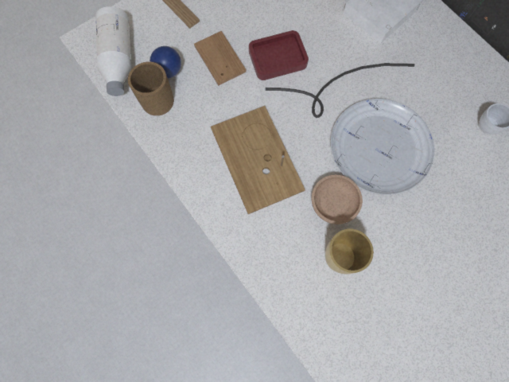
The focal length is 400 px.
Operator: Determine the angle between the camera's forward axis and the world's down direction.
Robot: 16 degrees.
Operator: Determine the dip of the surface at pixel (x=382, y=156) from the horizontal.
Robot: 0 degrees.
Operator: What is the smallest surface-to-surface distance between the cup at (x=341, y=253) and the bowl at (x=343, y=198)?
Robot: 21 mm.
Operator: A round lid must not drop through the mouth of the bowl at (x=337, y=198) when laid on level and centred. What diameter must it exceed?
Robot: 75 mm.
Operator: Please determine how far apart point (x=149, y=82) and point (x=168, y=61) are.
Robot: 53 mm.
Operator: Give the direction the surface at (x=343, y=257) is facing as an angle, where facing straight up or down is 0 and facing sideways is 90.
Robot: 0 degrees.
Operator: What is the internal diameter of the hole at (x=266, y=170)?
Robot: 14 mm.
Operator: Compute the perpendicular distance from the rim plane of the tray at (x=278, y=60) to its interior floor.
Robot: 11 mm.
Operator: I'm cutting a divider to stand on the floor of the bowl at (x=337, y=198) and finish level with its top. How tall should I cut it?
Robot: 22 mm.
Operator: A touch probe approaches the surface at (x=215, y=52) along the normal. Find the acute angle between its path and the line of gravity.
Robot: 0 degrees.
